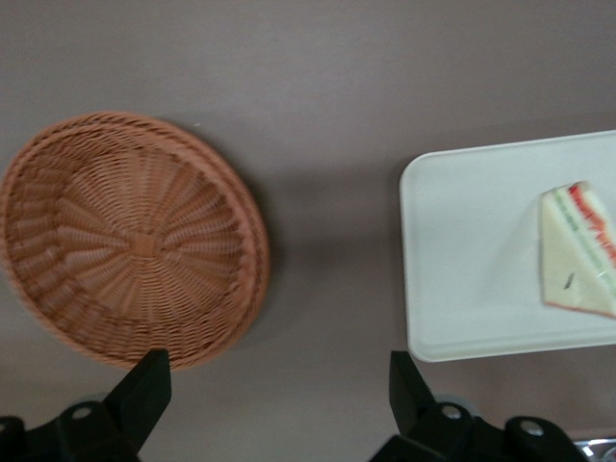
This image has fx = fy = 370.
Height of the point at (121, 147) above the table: 1.9 centimeters
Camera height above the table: 42.1 centimeters
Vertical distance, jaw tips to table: 28.2 centimeters
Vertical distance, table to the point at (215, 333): 4.2 centimeters
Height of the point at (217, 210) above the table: 1.6 centimeters
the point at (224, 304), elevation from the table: 2.2 centimeters
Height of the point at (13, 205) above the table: 5.0 centimeters
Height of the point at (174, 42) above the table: 0.0 centimeters
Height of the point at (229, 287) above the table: 1.7 centimeters
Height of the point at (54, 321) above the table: 4.8 centimeters
